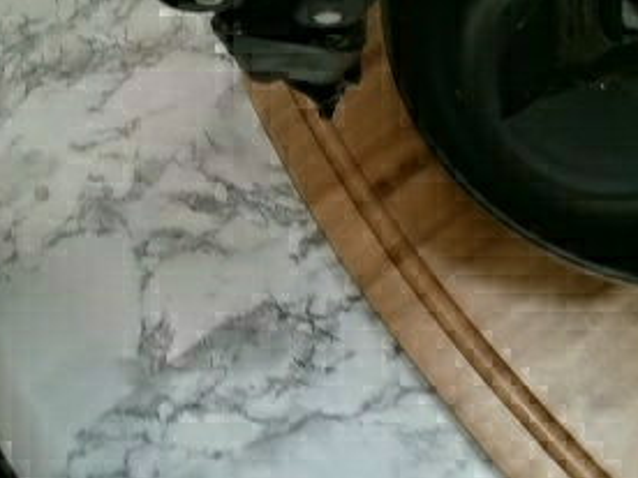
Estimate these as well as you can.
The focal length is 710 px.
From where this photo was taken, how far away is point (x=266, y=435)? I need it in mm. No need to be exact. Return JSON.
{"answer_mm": 273}
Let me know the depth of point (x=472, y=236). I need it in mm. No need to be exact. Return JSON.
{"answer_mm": 262}
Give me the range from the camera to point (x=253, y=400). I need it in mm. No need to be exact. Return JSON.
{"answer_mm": 276}
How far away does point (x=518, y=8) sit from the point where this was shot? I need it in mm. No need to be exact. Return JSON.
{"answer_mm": 268}
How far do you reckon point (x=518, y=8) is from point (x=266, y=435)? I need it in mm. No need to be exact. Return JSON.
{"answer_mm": 187}
